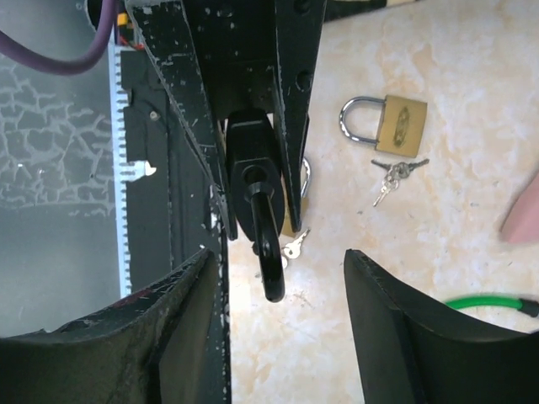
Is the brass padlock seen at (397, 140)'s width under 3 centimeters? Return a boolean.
False
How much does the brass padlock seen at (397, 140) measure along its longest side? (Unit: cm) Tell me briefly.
It's about 10.0 centimeters long.
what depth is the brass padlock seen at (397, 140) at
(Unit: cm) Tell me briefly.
43.4 centimeters from the camera.
